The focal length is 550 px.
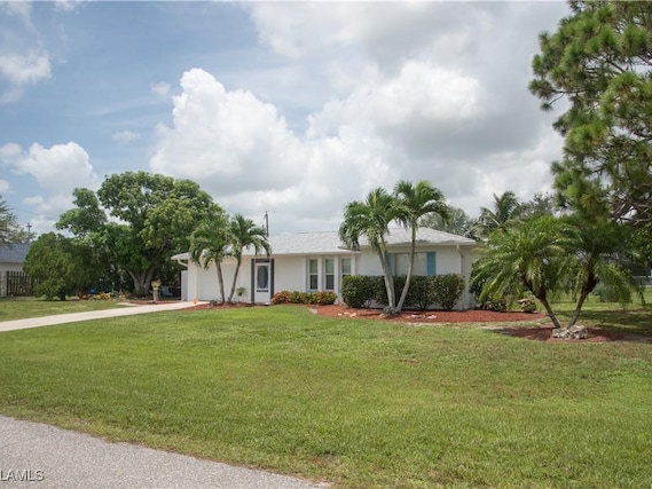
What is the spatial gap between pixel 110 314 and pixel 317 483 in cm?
1829

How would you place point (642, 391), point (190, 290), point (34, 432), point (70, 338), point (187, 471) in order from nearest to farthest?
point (187, 471) → point (34, 432) → point (642, 391) → point (70, 338) → point (190, 290)

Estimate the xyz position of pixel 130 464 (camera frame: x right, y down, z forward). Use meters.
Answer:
(-1.72, 1.94, 4.82)

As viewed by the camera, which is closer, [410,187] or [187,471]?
[187,471]

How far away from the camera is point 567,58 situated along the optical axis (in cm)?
1288

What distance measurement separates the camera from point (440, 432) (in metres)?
5.48

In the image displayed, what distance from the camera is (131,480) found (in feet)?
14.6

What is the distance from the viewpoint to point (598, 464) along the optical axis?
15.0 feet

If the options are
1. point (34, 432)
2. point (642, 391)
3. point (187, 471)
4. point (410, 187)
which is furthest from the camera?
point (410, 187)

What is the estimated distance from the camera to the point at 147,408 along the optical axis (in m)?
6.56

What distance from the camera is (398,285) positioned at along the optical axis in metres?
20.9

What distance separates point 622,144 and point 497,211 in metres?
29.0

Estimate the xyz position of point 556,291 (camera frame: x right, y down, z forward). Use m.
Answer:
(5.70, 1.16, 13.45)

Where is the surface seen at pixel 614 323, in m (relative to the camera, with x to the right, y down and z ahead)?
(8.15, 2.23, 15.33)

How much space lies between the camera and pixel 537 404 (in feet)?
22.3

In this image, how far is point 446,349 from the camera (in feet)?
36.1

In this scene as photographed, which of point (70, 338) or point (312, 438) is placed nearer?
point (312, 438)

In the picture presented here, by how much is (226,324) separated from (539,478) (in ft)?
41.0

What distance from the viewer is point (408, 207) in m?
18.4

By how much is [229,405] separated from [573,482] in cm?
392

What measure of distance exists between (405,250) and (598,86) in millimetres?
9962

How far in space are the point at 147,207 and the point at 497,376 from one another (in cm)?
2776

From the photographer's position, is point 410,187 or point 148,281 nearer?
point 410,187
